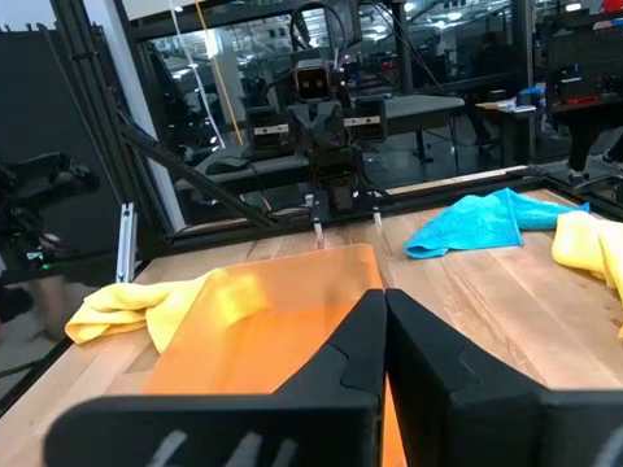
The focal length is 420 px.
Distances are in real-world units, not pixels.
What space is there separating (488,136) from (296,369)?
3385mm

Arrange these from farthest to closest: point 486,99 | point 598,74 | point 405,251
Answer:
1. point 486,99
2. point 598,74
3. point 405,251

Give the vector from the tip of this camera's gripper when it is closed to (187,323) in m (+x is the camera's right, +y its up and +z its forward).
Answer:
(-0.139, -0.069, 0.314)

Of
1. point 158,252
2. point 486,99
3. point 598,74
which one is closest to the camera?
point 158,252

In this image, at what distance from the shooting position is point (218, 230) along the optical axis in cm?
80.6

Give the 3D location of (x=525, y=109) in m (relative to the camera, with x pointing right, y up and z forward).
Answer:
(1.368, 0.794, 2.596)

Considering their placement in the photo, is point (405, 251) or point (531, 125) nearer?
point (405, 251)

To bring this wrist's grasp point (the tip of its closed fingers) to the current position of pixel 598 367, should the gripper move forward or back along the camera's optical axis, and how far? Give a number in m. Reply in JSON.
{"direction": "forward", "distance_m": 0.205}

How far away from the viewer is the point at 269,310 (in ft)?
1.65

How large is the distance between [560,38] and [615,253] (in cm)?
238.9

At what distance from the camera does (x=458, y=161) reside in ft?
11.37

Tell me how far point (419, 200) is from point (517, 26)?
3.01m

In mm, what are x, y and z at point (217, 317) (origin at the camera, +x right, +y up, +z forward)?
(-102, -92, 474)

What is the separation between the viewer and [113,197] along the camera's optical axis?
0.80 meters

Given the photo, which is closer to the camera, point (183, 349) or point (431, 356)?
point (431, 356)

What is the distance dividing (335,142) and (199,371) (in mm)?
319

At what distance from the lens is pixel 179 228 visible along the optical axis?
839 millimetres

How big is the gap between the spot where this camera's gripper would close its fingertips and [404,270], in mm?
446

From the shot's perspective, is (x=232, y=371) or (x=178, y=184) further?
(x=178, y=184)

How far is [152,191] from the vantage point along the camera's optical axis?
2.470 ft

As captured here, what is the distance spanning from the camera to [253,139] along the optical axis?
58.1 cm

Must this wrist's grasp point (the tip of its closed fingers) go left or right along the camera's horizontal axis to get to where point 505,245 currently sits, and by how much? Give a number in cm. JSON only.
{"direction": "right", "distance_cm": 24.1}

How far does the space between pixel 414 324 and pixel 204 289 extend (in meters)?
0.41

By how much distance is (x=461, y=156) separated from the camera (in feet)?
11.32

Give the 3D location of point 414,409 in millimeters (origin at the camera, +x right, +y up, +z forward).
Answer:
(19, -32, 74)

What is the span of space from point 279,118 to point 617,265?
1.404 ft

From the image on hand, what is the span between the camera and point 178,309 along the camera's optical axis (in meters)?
0.49
